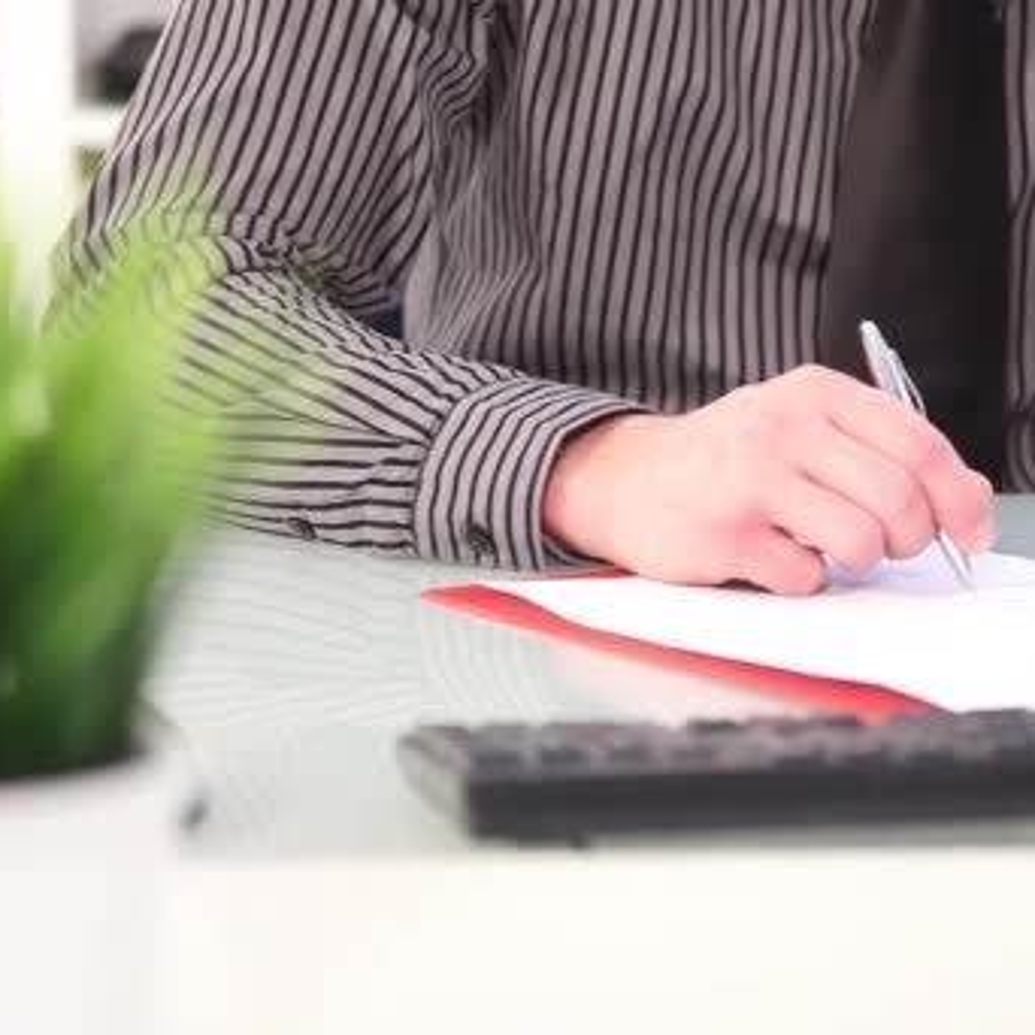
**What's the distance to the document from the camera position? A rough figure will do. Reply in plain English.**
The document lies at roughly 1.3 metres from the camera.

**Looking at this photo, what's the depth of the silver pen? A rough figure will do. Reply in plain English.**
The estimated depth of the silver pen from the camera is 1.6 metres.

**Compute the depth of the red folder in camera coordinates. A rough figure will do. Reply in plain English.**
The red folder appears at a camera distance of 1.2 metres.

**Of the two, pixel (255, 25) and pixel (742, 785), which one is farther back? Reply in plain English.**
Of the pair pixel (255, 25) and pixel (742, 785), the one farther out is pixel (255, 25).

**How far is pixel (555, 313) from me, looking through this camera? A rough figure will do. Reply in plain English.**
The camera depth at pixel (555, 313) is 1.9 metres.

